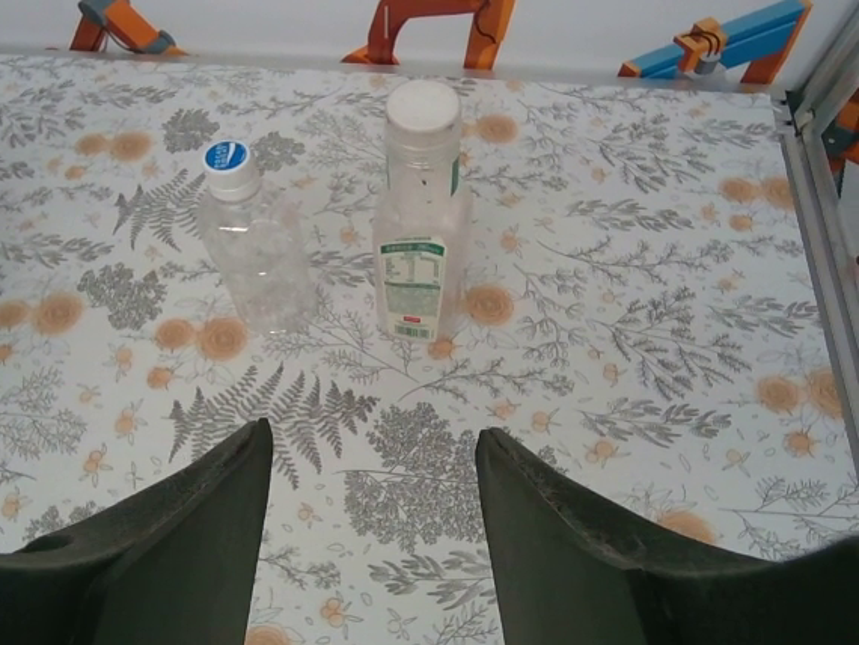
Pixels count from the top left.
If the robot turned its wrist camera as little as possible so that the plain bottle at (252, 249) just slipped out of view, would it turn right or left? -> right
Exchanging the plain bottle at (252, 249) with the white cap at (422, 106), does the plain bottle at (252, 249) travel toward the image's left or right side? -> right
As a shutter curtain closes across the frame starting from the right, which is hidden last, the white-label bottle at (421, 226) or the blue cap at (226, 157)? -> the blue cap
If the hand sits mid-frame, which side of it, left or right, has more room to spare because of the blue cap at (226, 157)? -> right
